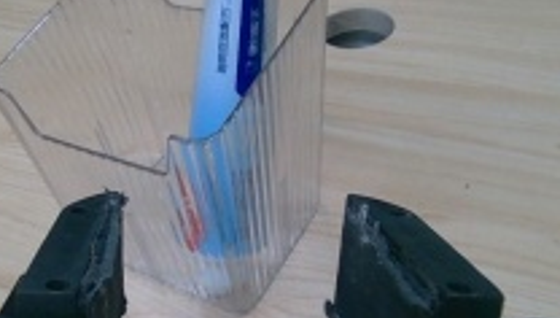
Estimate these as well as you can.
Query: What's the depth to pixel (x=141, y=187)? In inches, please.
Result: approximately 8.4 in
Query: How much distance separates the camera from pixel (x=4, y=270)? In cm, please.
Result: approximately 28.3 cm
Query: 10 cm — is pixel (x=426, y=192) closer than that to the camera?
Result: no
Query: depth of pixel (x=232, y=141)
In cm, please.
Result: approximately 18.8 cm
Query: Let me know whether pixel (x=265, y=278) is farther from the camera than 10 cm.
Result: yes
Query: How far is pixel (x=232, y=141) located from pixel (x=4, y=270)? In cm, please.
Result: approximately 17.1 cm
